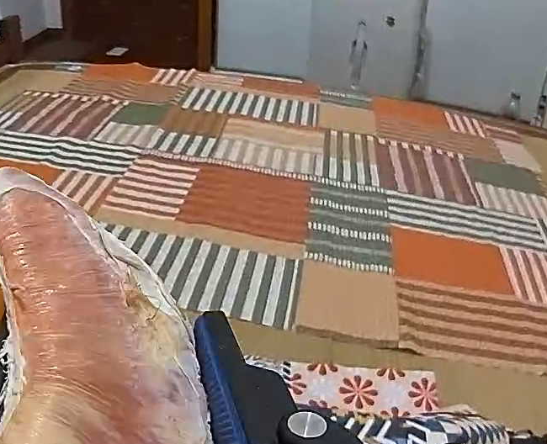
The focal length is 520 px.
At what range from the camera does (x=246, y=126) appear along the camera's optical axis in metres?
0.99

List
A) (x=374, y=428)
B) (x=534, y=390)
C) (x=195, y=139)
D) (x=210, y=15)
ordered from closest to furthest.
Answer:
(x=374, y=428) < (x=534, y=390) < (x=195, y=139) < (x=210, y=15)

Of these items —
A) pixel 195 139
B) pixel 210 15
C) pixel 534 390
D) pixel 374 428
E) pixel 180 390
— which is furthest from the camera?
pixel 210 15

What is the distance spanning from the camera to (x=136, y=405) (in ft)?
0.28

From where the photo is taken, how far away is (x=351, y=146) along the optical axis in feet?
3.18

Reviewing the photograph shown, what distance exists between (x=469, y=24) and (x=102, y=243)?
6.782 feet

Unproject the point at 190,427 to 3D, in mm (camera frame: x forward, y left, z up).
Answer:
(88, 13, -37)

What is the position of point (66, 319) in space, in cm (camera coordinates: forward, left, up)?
(9.5, 4.0, -2.0)

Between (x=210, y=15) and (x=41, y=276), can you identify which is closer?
(x=41, y=276)

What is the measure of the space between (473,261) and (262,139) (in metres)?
0.44

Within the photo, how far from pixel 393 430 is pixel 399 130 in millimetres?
883

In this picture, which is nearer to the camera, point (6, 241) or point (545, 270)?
point (6, 241)

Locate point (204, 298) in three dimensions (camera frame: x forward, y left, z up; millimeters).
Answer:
(589, 77, -87)

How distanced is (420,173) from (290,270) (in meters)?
0.39

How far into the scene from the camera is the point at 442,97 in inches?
79.34

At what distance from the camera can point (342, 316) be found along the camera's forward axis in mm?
592

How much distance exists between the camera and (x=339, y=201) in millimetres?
800

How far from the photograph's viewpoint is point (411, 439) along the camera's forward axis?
249 mm

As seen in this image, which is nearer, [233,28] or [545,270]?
[545,270]

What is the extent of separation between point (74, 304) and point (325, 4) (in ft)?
5.32

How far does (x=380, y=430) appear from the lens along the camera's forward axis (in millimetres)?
253

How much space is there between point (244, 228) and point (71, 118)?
470 millimetres

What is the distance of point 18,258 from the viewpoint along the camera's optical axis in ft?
0.34
